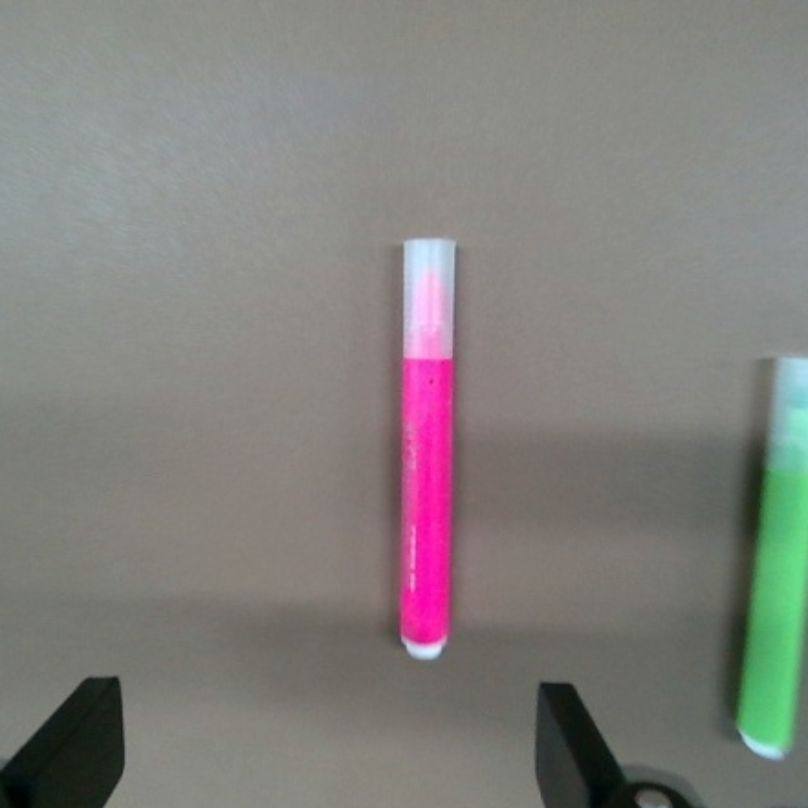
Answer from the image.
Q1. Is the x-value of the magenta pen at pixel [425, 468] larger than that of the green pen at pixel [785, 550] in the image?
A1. no

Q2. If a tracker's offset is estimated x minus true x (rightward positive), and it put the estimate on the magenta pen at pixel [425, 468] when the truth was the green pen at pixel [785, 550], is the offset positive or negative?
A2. negative

